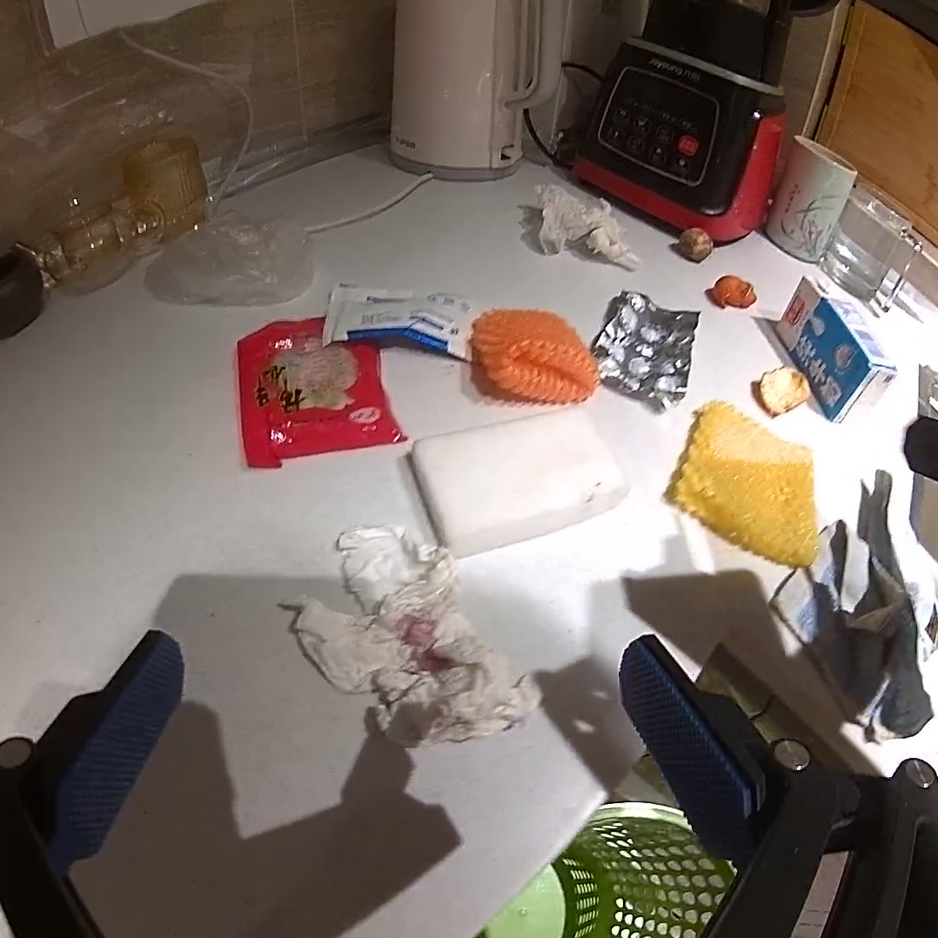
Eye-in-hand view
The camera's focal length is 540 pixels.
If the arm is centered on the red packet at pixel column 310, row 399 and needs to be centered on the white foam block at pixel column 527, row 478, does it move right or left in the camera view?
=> Right
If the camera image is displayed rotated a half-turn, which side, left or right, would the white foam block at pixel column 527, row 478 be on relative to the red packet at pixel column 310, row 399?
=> Left
